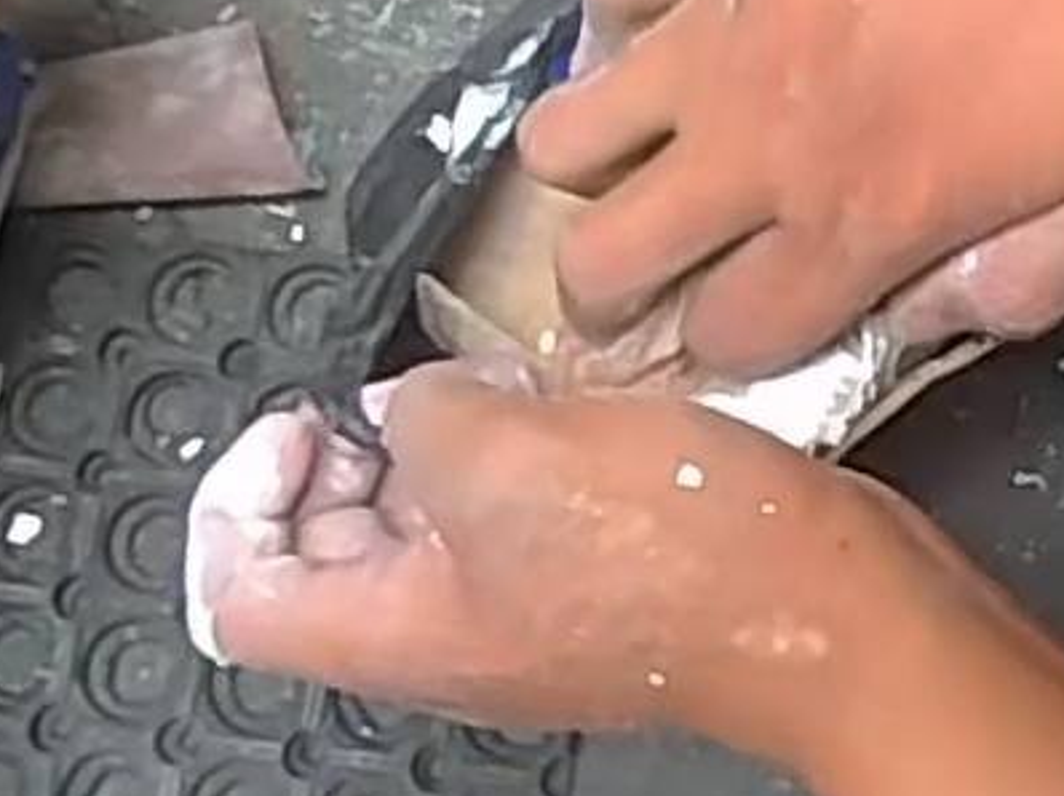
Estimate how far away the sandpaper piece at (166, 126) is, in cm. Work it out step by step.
Opposite edges: (15, 199), (316, 184)
Real size ≈ 9.1 cm
Size in pixels = √((316 − 15)² + (199 − 184)²) = 301 px
Focal length ≈ 1840 px
Distance = focal length × real size / size in pixels = 1840 × 9.1 / 301 = 55.6 cm
